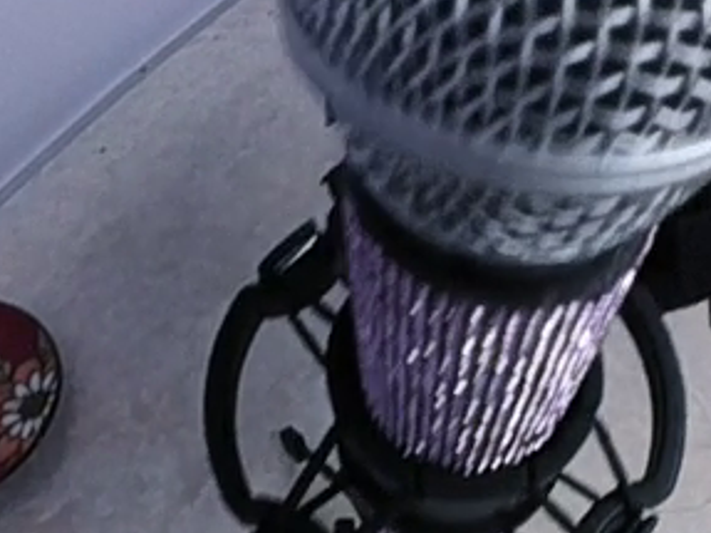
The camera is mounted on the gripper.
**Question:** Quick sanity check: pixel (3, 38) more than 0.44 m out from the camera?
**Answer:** yes

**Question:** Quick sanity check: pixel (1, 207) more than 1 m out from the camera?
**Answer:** no

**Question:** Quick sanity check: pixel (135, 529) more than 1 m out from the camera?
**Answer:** no

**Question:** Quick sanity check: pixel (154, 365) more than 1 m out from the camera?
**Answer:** no

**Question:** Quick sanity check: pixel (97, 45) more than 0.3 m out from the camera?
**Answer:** yes

